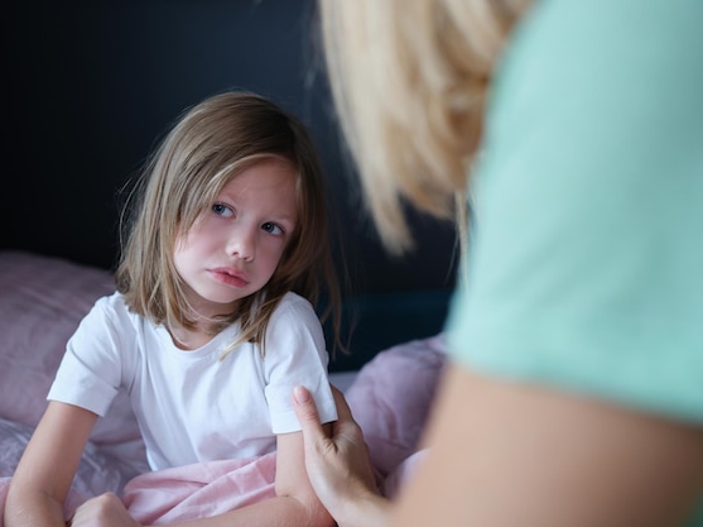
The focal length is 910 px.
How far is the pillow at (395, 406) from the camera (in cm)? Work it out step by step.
Opposite edges: (429, 337), (383, 477)
Actual size ≈ 25.2 cm
Apparent size = √((429 − 383)² + (477 − 337)²) = 147 px
Distance = focal length × actual size / apparent size = 910 × 25.2 / 147 = 156.0 cm
